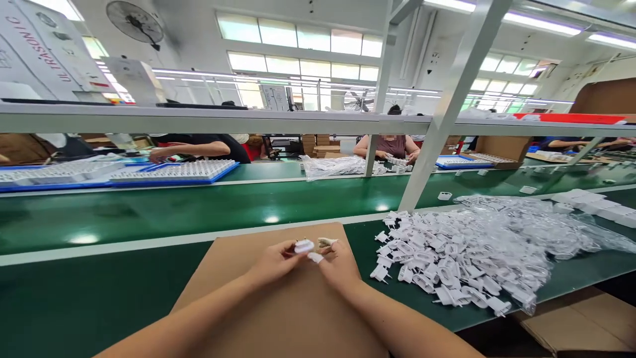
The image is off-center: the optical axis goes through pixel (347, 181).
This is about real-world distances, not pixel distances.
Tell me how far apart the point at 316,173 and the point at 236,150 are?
2.626 ft

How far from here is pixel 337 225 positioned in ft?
1.786

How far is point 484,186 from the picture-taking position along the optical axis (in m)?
0.977

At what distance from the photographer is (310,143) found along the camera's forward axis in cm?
306.9

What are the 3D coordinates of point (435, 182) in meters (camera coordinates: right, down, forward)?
(0.551, 0.011, 0.969)

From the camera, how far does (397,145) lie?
138.7 cm

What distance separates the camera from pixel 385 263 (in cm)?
40.5

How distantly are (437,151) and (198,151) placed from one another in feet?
3.883

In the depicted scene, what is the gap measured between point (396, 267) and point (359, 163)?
0.799 meters

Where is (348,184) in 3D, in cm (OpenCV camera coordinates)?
(0.7, 1.9, 89.9)

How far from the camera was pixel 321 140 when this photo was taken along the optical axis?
3.114 m

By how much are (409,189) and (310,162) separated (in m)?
0.694

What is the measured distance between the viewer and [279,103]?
2.686 m

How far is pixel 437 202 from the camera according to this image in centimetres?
76.0

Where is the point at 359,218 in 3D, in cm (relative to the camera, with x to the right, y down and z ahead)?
(4.7, 18.6, 58.3)

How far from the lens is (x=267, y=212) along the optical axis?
2.822 ft
